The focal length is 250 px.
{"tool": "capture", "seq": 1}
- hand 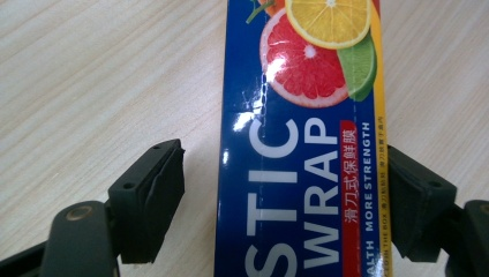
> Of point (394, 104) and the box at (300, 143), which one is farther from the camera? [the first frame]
Point (394, 104)
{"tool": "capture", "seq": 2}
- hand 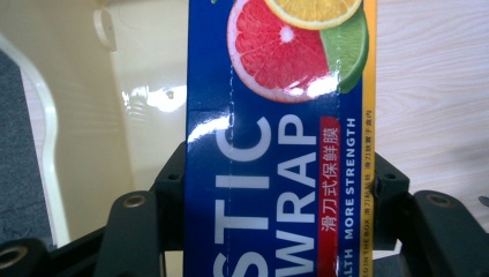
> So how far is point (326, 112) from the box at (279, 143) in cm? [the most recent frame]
1.6 centimetres
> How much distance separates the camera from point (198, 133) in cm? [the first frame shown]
12.1 centimetres
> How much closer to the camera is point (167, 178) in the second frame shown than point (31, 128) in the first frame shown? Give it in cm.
3.6 centimetres
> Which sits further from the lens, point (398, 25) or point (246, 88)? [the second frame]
Point (398, 25)
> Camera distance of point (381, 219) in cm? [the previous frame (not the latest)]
6.5 centimetres
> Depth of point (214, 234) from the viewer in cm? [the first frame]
11.6 centimetres
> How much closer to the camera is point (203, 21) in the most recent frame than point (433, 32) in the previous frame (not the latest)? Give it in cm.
6.9 centimetres
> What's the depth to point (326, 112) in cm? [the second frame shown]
7.2 centimetres
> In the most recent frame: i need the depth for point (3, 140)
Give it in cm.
92.0 centimetres
